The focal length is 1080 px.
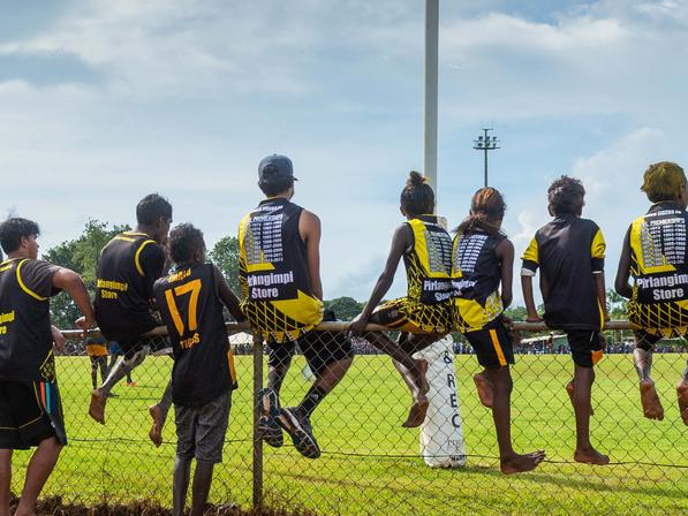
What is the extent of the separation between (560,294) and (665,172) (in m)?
1.11

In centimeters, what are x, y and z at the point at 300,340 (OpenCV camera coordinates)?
(-32, 60, 781)

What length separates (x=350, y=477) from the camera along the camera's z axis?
35.2 ft

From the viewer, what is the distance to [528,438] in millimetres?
14983

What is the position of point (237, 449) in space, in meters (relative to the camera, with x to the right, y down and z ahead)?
(-1.31, 2.37, 13.19)

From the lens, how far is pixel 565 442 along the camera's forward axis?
14.5m

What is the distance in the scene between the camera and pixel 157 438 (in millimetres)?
7919

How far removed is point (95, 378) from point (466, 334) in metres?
5.92

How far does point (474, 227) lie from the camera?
294 inches

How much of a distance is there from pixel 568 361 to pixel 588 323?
1097mm

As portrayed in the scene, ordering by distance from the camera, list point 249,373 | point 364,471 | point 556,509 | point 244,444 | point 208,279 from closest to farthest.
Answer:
1. point 208,279
2. point 556,509
3. point 364,471
4. point 244,444
5. point 249,373

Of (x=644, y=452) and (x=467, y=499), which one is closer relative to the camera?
(x=467, y=499)

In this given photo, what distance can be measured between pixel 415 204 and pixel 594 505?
324cm

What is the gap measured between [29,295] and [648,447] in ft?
31.8

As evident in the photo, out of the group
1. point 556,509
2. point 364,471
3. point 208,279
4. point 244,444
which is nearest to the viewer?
point 208,279

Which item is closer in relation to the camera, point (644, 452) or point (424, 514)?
point (424, 514)

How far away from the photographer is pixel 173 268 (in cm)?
752

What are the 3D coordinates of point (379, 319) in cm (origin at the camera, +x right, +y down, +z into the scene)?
(25, 44, 763)

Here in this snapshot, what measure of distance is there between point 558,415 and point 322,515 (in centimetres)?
1183

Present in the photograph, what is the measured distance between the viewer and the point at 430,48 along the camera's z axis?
12500mm

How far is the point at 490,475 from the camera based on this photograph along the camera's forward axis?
35.8 ft

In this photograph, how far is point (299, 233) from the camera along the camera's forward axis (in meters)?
7.53

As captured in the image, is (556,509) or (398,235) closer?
(398,235)
